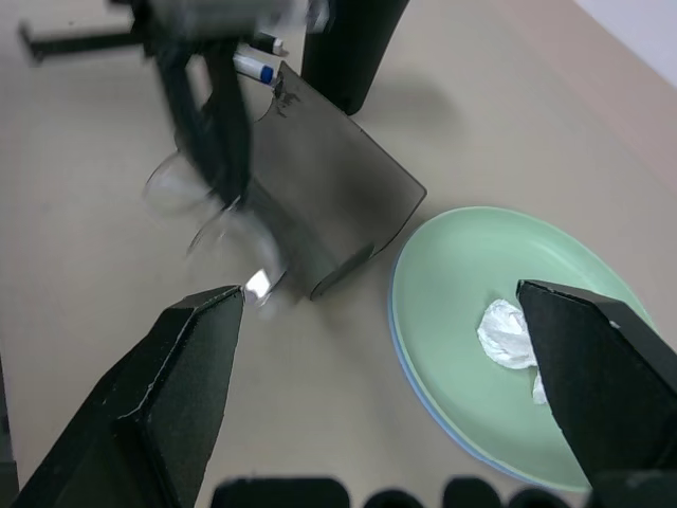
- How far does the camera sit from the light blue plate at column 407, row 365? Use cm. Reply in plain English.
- The distance from the camera to the light blue plate at column 407, row 365 is 23.3 centimetres.
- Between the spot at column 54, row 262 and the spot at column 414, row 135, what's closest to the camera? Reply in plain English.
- From the camera's viewpoint, the closer of the spot at column 54, row 262 and the spot at column 414, row 135 is the spot at column 54, row 262.
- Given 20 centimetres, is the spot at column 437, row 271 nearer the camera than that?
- Nope.
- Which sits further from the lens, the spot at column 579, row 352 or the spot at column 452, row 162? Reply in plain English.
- For the spot at column 452, row 162 versus the spot at column 579, row 352, the deeper object is the spot at column 452, row 162.
